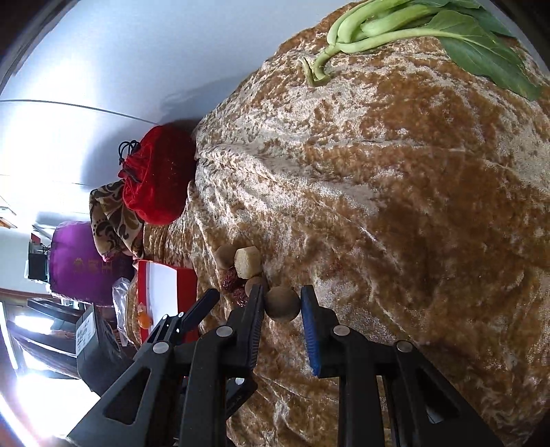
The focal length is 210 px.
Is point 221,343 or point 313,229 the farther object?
point 313,229

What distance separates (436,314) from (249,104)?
0.864 ft

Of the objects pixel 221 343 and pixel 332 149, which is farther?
pixel 332 149

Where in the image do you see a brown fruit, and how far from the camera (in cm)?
[282,304], 11.5 cm

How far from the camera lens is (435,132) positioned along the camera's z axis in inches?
3.54

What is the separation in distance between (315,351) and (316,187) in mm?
100

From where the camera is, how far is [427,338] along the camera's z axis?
0.289 feet

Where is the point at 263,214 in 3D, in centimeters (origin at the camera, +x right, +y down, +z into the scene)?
(-1.6, -2.0, 18.8)

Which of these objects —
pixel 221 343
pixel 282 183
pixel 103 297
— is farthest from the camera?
pixel 103 297

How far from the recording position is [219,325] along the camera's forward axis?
0.749ft

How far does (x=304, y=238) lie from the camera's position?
0.520ft

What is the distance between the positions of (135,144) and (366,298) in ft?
1.279

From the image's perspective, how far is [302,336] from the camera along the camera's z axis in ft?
0.510

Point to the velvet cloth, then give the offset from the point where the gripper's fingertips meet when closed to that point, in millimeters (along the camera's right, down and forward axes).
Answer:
[413,206], offset (74, -54, -26)

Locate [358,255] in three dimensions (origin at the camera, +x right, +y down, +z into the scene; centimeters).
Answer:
(5.0, 1.2, 12.9)

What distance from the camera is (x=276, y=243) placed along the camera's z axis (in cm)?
17.9

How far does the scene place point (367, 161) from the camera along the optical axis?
0.400ft

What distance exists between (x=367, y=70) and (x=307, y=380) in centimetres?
25.2

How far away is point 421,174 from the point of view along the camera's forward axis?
3.88 inches
